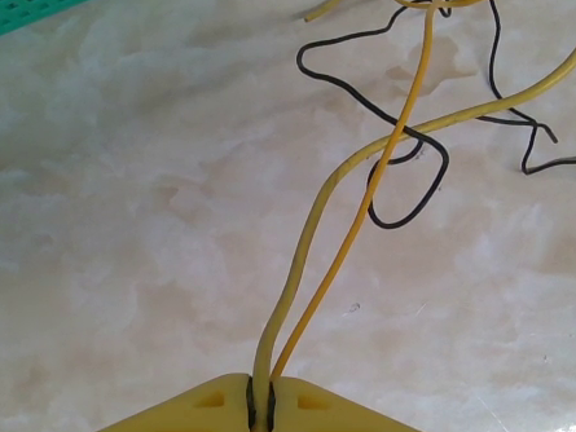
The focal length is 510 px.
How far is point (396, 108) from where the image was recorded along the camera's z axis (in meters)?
0.263

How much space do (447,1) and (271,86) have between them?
0.102 m

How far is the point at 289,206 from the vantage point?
0.839ft

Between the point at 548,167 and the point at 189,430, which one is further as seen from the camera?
the point at 548,167

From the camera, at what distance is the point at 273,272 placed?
25.2 centimetres

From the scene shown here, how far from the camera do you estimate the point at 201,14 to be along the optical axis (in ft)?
0.876

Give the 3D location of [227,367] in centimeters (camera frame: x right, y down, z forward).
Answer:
(-3.0, 7.4, 24.6)

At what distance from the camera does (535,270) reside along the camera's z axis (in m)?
0.254

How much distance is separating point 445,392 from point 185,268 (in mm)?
139

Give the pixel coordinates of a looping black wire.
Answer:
(444, 164)

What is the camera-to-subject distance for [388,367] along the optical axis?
0.247m

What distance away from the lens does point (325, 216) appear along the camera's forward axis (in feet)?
0.838

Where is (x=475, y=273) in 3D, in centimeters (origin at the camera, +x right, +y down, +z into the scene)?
(9.1, 2.8, 25.3)

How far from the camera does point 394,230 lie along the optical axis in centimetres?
25.5

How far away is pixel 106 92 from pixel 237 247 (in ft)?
0.351

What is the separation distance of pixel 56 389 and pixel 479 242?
221 mm

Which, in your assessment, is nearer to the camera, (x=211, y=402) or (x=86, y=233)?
(x=211, y=402)
